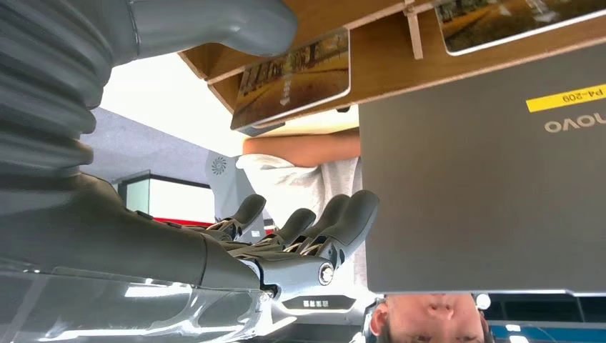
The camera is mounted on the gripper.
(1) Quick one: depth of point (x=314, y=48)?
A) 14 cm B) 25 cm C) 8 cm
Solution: A
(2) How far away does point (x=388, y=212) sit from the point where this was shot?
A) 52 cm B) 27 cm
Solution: B
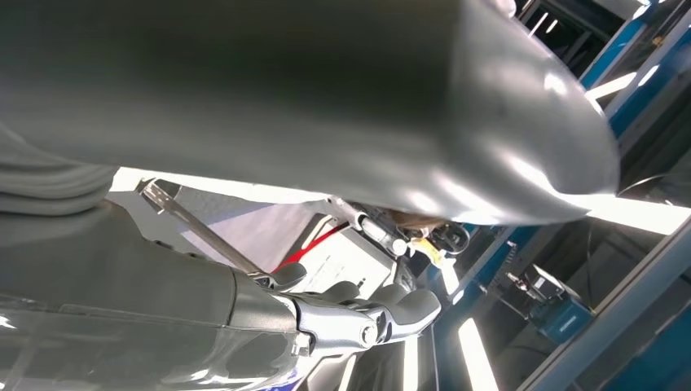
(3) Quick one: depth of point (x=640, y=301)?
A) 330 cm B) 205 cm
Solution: B
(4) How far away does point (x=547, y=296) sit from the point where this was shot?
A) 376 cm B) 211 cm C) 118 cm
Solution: B
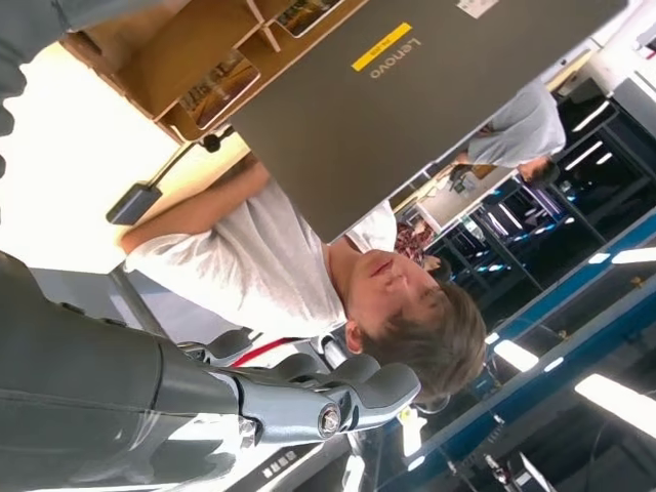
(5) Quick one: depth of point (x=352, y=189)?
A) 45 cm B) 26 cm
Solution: A
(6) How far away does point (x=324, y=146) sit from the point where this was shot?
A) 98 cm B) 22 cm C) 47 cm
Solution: C
